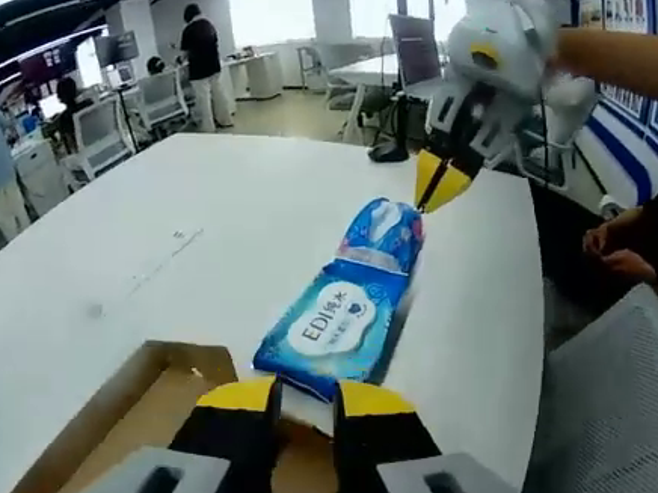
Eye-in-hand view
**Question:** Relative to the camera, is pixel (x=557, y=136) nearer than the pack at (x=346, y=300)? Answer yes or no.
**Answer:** No.

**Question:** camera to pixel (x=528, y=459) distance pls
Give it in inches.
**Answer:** Roughly 8.6 in.

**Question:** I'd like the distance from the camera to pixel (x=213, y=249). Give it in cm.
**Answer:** Roughly 50.1 cm.

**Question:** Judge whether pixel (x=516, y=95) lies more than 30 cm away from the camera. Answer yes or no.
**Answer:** No.

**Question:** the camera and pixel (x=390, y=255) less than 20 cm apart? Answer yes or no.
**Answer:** No.

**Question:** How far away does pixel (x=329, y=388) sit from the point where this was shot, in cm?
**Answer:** Roughly 27.3 cm.

